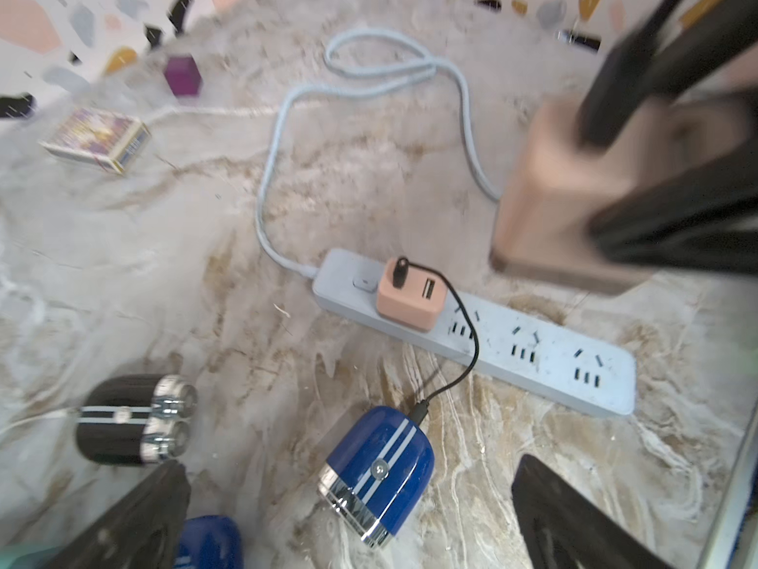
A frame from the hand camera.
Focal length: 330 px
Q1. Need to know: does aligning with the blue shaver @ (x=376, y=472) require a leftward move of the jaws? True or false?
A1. false

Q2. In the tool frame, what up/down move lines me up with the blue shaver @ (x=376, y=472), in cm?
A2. The up/down move of the end effector in its own frame that lines it up with the blue shaver @ (x=376, y=472) is 8.8 centimetres down.

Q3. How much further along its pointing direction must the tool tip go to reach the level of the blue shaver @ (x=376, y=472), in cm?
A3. The approach-axis offset between the TCP and the blue shaver @ (x=376, y=472) is 6.3 centimetres.

